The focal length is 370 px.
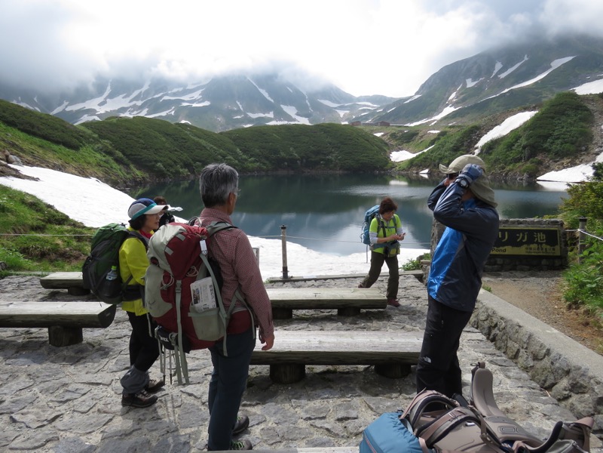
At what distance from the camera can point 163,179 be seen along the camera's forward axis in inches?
2249

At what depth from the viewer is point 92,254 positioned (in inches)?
122

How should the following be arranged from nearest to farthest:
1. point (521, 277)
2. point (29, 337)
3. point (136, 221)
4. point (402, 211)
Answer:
point (136, 221)
point (29, 337)
point (521, 277)
point (402, 211)

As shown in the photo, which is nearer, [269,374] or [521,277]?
[269,374]

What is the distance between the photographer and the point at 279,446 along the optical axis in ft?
9.20

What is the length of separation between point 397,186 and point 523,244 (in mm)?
45510

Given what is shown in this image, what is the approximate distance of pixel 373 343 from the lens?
147 inches

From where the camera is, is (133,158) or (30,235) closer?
(30,235)

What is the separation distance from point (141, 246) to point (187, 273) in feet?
4.14

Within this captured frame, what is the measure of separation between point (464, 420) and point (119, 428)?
2734mm

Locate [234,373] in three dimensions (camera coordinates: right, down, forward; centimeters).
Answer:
(-40, 89, 225)

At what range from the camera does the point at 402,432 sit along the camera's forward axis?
57.2 inches

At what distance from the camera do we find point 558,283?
7.12m

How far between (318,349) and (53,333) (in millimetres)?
3285

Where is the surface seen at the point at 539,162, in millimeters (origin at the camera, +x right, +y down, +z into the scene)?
(36368, -9740, 56844)

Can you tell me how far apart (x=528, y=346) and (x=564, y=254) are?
530 centimetres

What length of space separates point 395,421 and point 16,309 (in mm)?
4828

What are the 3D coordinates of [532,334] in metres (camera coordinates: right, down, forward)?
(2.46, 1.15, 3.96)

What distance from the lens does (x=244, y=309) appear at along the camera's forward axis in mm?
2201

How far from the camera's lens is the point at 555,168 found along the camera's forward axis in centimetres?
5466

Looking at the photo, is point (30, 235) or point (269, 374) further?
point (30, 235)

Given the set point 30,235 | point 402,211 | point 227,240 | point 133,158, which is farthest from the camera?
point 133,158

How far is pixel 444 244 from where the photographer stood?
2742mm
